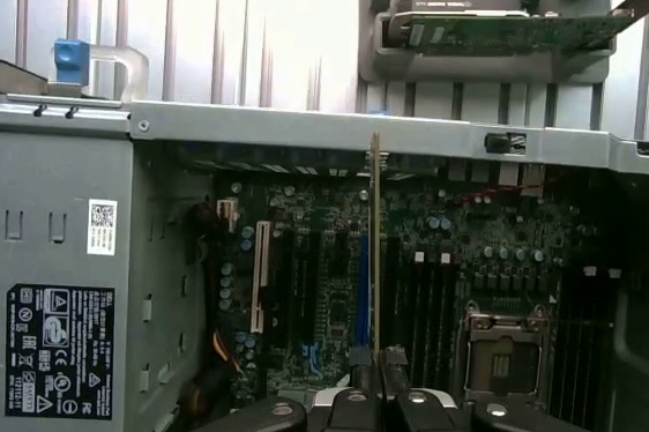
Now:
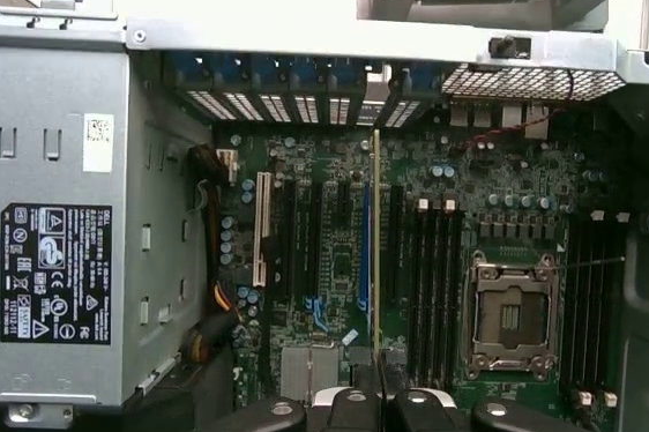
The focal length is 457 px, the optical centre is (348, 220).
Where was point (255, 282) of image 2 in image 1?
[253, 328]
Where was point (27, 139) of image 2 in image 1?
[33, 222]
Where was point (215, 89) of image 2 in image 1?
[217, 160]
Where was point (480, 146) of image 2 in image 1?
[477, 200]
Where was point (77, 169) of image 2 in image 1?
[82, 251]
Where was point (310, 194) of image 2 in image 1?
[308, 242]
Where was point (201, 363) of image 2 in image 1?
[199, 417]
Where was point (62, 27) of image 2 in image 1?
[68, 115]
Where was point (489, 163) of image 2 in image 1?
[485, 217]
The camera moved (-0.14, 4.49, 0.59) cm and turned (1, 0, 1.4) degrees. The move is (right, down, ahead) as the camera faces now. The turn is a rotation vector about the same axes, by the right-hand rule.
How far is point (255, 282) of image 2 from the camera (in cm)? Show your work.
Match in image 1: (253, 328)
Lens distortion: small
With the camera's turn undone = (253, 328) rotated by (-1, 0, -1.4) degrees = (255, 339)
Shift in y = 339 − 282 = 57 px
Pixels from centre = 339 − 220 = 119 px
Depth = (focal length × move down − pixels from centre × move ahead) ÷ shift = (457 × 4.49 − 119 × 0.59) ÷ 57 = (2051.93 − 70.21) ÷ 57 = 1981.72 ÷ 57 = 34.8 cm
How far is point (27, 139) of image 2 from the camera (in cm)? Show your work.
Match in image 1: (33, 222)
Lens distortion: small
With the camera's turn undone = (33, 222) rotated by (-1, 0, -1.4) degrees = (33, 238)
Shift in y = 238 − 139 = 99 px
Pixels from centre = 238 − 220 = 18 px
Depth = (focal length × move down − pixels from centre × move ahead) ÷ shift = (457 × 4.49 − 18 × 0.59) ÷ 99 = (2051.93 − 10.62) ÷ 99 = 2041.31 ÷ 99 = 20.6 cm
